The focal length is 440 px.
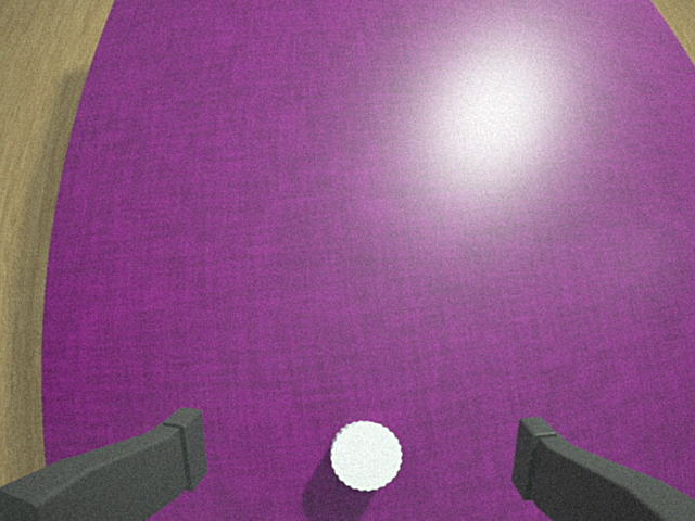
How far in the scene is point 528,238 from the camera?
316mm

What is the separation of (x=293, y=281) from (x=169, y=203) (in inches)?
4.46

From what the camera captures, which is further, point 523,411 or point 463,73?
point 463,73

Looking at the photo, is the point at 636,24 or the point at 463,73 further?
the point at 636,24

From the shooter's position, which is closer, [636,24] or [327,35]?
[327,35]

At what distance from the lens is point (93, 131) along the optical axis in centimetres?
32.9

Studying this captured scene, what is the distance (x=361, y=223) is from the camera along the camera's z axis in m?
0.31

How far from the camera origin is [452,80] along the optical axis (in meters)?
0.37

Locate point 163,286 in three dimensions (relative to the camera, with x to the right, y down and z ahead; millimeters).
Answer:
(-128, 18, 288)

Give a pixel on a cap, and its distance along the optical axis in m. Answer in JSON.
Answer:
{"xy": [365, 455], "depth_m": 0.230}

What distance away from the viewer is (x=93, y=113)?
33.6 centimetres

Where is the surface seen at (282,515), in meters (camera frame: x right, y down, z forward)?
(-0.042, 0.159, 0.242)

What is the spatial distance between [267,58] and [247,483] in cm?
34.2

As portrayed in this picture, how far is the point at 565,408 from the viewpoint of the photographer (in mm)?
272

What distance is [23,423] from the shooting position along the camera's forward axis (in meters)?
1.04

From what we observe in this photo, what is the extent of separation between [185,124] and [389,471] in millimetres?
299

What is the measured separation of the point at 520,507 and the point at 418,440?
8.9 centimetres

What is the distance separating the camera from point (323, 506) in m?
0.24
